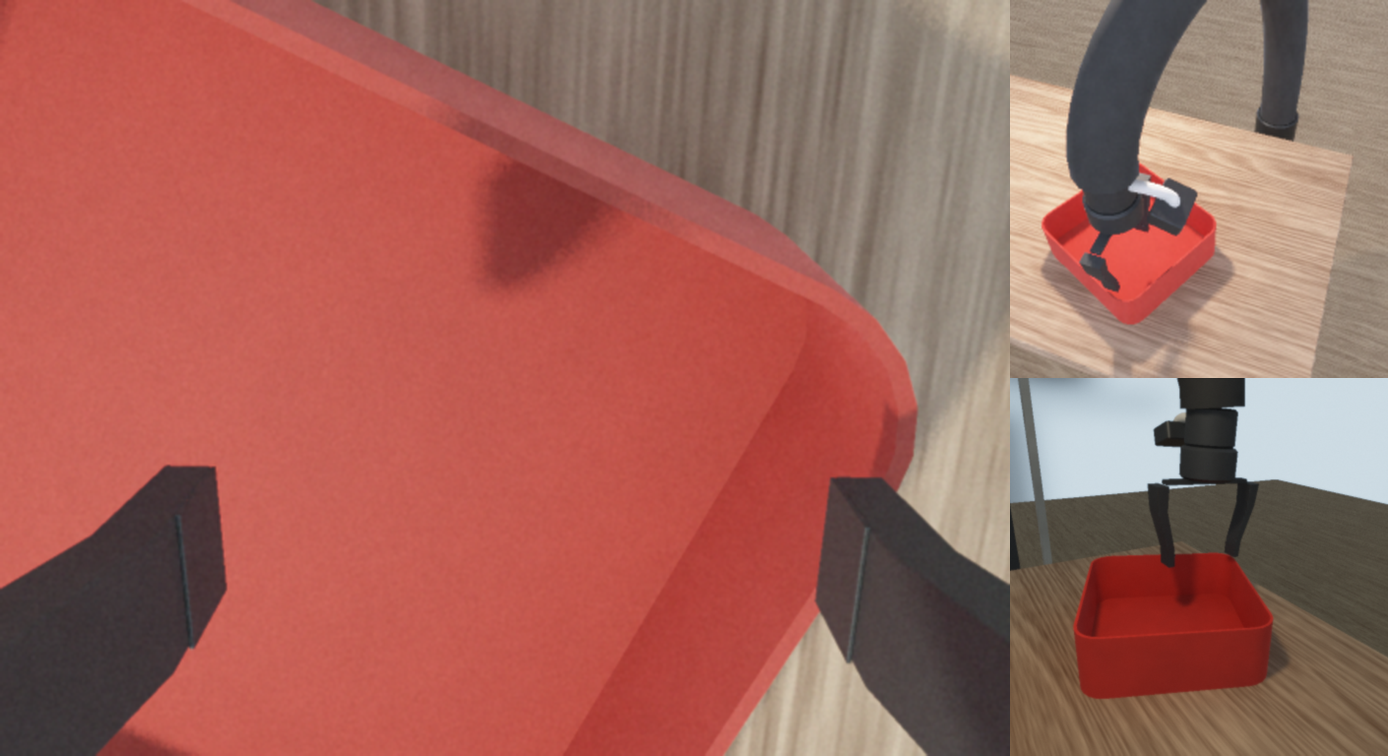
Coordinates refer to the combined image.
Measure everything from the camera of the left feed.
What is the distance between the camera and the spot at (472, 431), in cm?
roughly 23.5 centimeters
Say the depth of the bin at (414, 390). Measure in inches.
roughly 9.1 inches
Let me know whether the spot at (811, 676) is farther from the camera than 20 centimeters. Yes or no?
yes
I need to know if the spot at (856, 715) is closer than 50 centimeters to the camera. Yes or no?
yes
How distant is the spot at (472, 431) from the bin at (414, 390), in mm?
roughly 17 millimeters
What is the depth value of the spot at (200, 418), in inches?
roughly 9.4 inches
